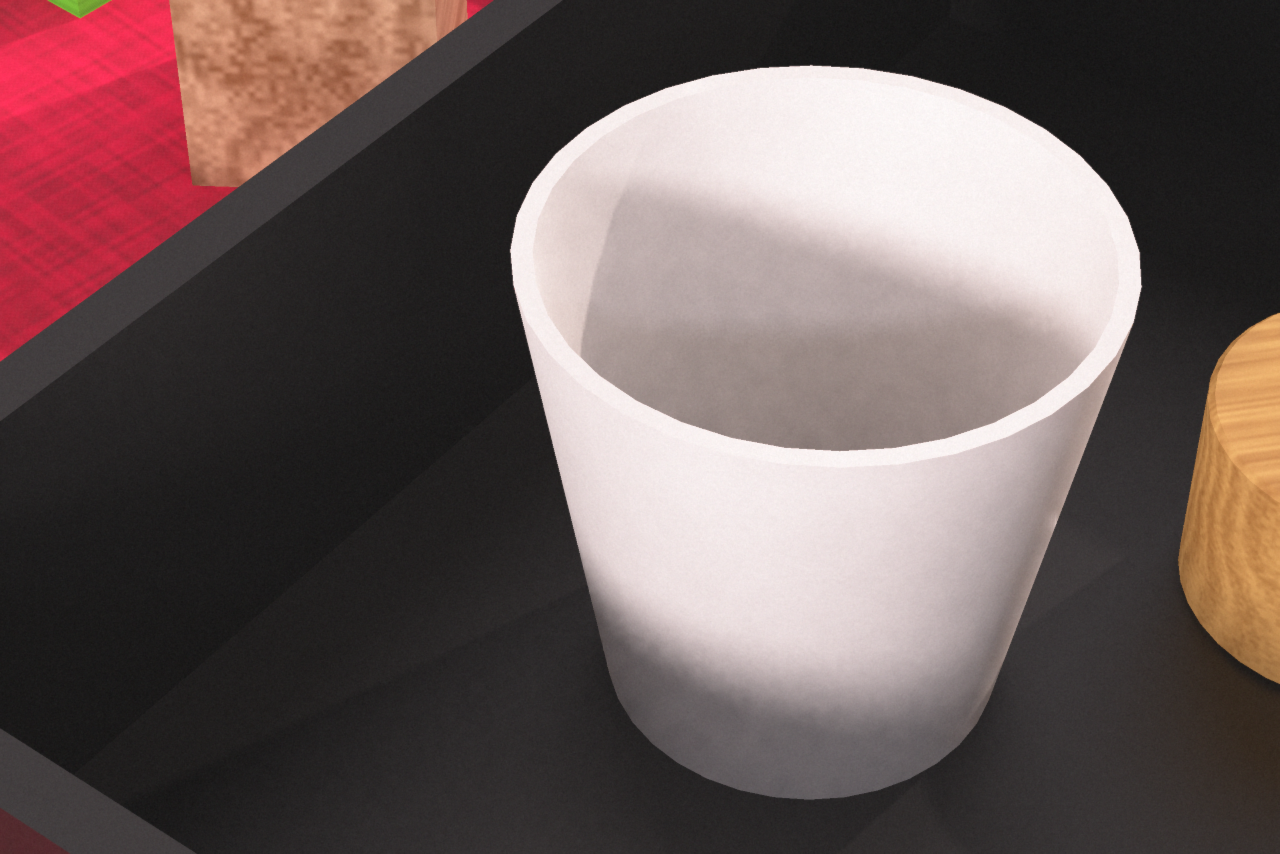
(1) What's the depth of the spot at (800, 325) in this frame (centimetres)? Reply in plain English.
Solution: The camera is separated from the spot at (800, 325) by 45.5cm.
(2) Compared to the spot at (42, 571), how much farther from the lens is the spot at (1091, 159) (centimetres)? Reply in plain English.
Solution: From the viewpoint, the spot at (1091, 159) is farther than the spot at (42, 571) by approximately 13.8cm.
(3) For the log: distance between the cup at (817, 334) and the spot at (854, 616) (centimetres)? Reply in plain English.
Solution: The distance of the cup at (817, 334) from the spot at (854, 616) is about 7.0cm.
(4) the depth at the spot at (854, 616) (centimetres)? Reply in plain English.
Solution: From where the picture was taken, the spot at (854, 616) is about 39.7cm away.
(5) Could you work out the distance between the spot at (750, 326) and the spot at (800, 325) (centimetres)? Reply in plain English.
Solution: A string stretched from the spot at (750, 326) to the spot at (800, 325) would measure 0.8cm.
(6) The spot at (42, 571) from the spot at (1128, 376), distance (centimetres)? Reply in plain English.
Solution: The distance separating the spot at (42, 571) and the spot at (1128, 376) is roughly 19.4cm.
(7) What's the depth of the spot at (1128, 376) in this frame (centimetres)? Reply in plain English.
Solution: From the viewpoint of this photo, the spot at (1128, 376) is 50.4cm away.
